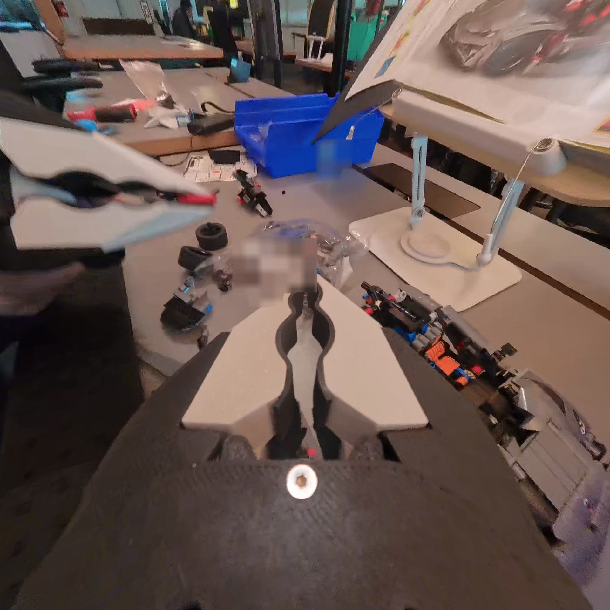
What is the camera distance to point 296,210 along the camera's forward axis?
48.0 centimetres

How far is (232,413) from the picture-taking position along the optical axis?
0.216ft

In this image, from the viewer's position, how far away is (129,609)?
0.118 ft

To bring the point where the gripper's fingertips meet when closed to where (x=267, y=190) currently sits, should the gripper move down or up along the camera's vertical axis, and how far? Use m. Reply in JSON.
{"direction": "up", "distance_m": 0.225}

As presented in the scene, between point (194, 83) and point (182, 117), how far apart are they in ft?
2.522

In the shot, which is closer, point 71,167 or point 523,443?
point 71,167

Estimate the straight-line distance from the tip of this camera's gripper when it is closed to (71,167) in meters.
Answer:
0.139

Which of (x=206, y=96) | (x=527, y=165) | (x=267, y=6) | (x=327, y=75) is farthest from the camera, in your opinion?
(x=327, y=75)

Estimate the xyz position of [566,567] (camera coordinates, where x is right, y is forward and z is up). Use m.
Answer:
(0.153, 0.150, -0.154)

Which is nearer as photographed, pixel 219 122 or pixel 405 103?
pixel 405 103

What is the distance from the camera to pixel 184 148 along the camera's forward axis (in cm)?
63.6

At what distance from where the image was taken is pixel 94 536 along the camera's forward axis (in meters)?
0.045

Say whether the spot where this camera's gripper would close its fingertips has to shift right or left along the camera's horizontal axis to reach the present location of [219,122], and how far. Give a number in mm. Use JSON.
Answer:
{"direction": "left", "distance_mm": 216}

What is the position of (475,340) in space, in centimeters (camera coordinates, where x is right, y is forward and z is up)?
(15.7, 23.6, -3.2)

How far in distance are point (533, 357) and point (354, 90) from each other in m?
0.475

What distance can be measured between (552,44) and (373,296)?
0.834ft

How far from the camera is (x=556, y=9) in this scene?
217mm

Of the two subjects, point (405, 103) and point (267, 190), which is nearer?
point (405, 103)

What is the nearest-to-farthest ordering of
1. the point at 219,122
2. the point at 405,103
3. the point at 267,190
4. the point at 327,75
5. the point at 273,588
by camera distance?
the point at 273,588
the point at 405,103
the point at 267,190
the point at 219,122
the point at 327,75

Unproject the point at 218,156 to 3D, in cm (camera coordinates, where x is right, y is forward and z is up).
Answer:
(-19.8, 58.5, 33.9)

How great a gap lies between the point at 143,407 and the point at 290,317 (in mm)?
55

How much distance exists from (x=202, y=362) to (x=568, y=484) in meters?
0.235

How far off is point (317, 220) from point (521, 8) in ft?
1.005

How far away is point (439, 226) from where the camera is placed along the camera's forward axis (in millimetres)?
444

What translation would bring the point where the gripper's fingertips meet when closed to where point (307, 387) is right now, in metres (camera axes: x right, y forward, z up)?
(0.002, 0.096, -0.095)

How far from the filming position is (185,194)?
150 millimetres

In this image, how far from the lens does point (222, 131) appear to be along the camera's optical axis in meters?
0.655
